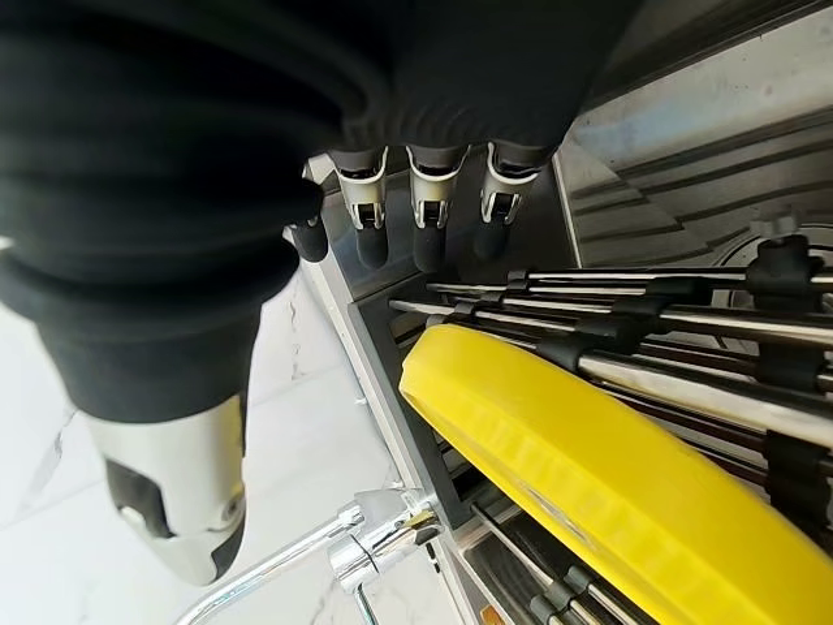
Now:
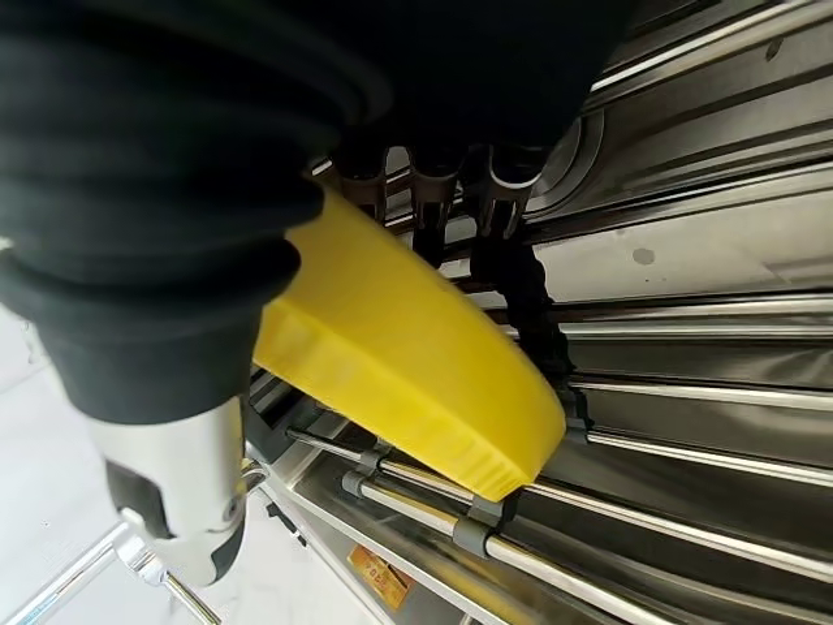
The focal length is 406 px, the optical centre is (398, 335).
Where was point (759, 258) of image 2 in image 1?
out of view
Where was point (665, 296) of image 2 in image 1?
out of view
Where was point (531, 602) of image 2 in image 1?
out of view
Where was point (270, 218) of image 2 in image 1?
on the gripper
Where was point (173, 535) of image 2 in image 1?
on the gripper
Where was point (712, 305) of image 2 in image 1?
out of view
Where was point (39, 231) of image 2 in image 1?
on the gripper
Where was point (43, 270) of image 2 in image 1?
on the gripper
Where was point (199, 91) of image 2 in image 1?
on the gripper
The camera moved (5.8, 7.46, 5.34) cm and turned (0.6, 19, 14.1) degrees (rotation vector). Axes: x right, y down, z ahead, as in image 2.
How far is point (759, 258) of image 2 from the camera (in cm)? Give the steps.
Same point in image 1: out of view, so can't triangulate
Depth ≈ 13.3 cm
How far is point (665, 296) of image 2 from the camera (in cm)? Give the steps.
Same point in image 1: out of view, so can't triangulate
Depth ≈ 15.7 cm
